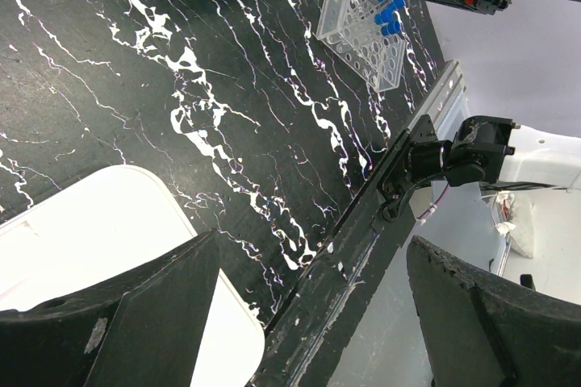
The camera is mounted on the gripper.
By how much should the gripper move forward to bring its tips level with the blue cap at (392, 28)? Around 12.2 inches
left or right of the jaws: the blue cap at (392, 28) Right
